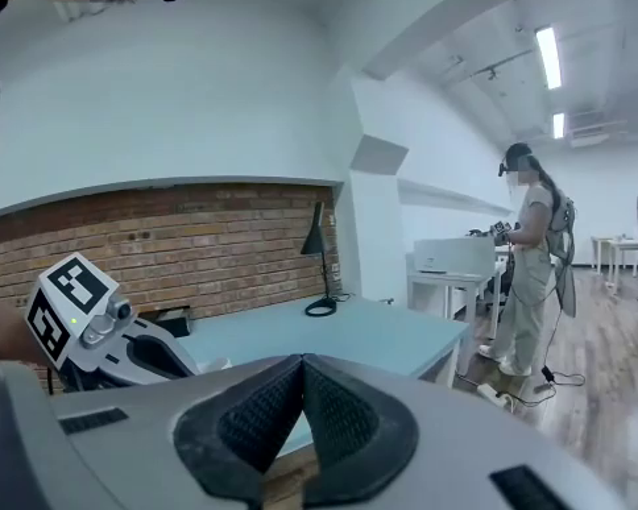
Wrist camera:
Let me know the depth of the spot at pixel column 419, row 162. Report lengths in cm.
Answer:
158.1 cm
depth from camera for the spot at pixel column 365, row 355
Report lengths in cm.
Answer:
50.9 cm
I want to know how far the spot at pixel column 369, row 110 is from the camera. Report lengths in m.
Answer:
0.975 m
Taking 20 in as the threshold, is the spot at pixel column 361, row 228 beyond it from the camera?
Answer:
yes
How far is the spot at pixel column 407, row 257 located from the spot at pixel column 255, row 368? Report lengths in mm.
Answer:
1745 mm
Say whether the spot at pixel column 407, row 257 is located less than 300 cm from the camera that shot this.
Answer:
yes
